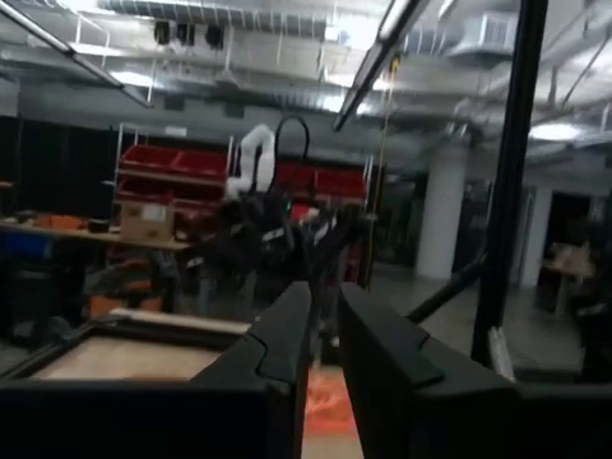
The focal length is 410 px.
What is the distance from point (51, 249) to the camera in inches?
105.87

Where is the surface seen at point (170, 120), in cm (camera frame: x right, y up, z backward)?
(-145.0, 115.9, -434.6)

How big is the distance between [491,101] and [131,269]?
11.715 ft

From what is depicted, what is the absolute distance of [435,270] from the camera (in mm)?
4428

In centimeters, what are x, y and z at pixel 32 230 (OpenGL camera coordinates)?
(-180.9, -0.4, -264.3)

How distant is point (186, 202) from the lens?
3504 millimetres

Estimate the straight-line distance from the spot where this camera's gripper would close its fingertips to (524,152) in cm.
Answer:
73.4

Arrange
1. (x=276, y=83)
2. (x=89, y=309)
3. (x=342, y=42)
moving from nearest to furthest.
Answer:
(x=89, y=309) < (x=342, y=42) < (x=276, y=83)

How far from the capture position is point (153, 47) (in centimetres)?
390.4

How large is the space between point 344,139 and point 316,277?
3826 millimetres

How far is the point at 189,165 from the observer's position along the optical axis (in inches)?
137.93

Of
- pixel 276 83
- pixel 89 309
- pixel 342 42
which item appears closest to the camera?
pixel 89 309

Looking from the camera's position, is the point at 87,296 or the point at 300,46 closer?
the point at 87,296

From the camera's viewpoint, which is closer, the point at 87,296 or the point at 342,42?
the point at 87,296

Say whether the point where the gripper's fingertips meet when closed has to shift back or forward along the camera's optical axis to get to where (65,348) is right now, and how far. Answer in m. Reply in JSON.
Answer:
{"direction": "forward", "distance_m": 0.544}

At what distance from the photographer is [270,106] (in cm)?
437.2

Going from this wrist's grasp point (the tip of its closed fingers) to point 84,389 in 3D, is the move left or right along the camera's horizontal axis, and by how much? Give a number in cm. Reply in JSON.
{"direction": "left", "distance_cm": 2.6}

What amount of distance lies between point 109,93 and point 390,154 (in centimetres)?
307.8

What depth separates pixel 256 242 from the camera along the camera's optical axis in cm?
59.3

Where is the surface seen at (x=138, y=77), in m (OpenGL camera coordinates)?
(-1.716, 1.555, -4.149)

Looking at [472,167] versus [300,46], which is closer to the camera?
[300,46]

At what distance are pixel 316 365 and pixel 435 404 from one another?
73.9cm

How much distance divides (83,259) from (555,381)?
9.428ft

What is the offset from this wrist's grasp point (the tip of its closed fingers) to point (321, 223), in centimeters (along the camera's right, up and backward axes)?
(2.6, 3.2, -75.4)

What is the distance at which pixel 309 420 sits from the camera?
0.558m

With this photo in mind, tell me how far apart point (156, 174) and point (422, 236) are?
275.9 cm

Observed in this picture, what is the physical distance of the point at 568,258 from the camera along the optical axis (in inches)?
163.34
